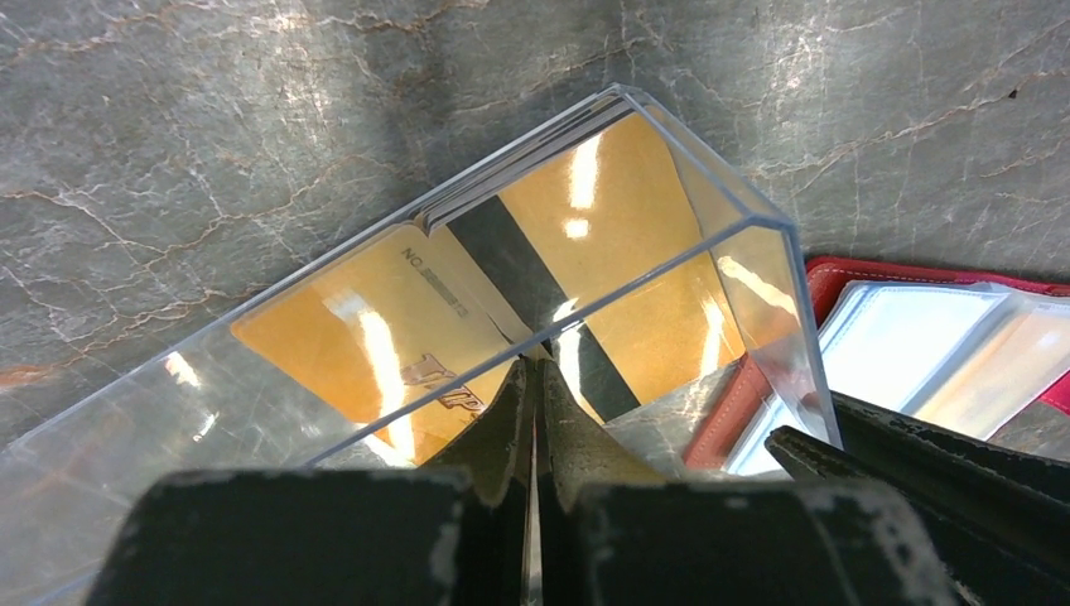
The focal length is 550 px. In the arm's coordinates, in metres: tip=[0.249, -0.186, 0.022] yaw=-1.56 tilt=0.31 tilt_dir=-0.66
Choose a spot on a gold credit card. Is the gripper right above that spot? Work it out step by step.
Gold credit card: at (376, 328)
Going straight down, the gripper lands at: (526, 334)
Error right in the picture ≈ -0.040 m
Error up in the picture ≈ 0.015 m
Picture right, in the arm's axes = (cos(yaw), sin(yaw)) = (cos(-1.56), sin(-1.56)) = (0.011, -1.000)
Picture up, in the arm's axes = (-sin(yaw), cos(yaw)) = (1.000, 0.011)
Move = error right × picture right + error up × picture up = -0.040 × (0.011, -1.000) + 0.015 × (1.000, 0.011) = (0.015, 0.040) m
New position = tip + move = (0.249, -0.186) + (0.015, 0.040) = (0.264, -0.146) m
Length of the move = √(0.015² + 0.040²) = 0.043 m
Lined up (within 0.02 m)? 0.043 ≥ 0.02, so no
